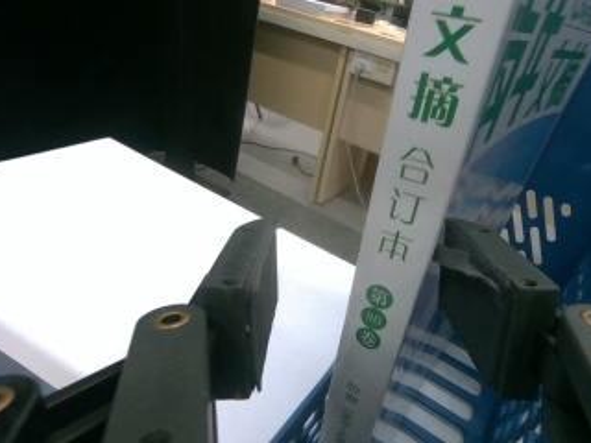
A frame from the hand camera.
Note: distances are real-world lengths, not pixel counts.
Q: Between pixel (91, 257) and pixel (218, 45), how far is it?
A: 1.10 metres
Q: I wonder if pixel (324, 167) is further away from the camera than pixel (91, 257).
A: Yes
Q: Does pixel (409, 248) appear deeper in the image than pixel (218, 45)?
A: No
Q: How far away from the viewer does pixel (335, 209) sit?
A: 1.73 metres
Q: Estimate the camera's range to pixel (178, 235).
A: 0.38 metres
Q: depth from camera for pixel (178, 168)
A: 1.50 metres
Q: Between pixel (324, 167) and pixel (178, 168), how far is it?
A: 0.58 metres
